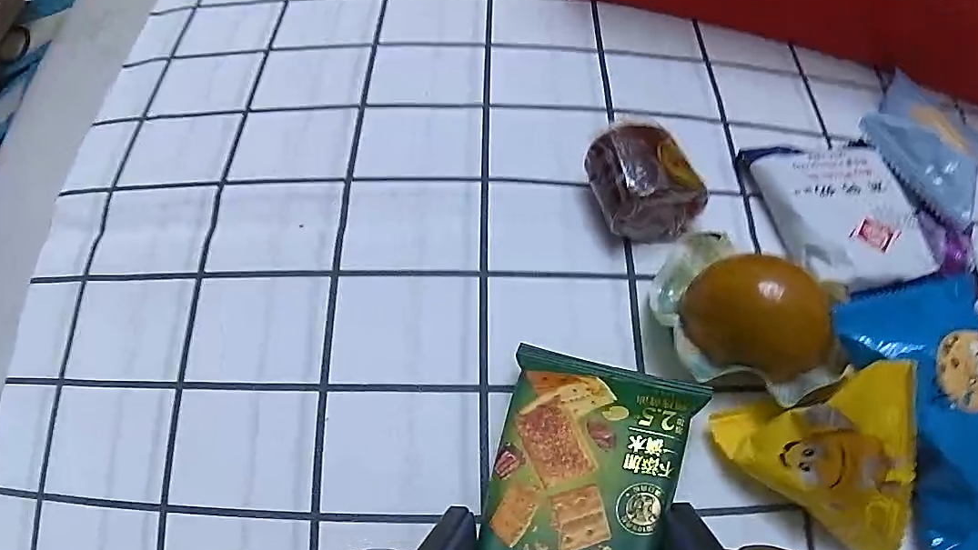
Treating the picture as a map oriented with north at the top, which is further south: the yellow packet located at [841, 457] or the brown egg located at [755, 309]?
the yellow packet
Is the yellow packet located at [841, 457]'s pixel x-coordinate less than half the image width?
no
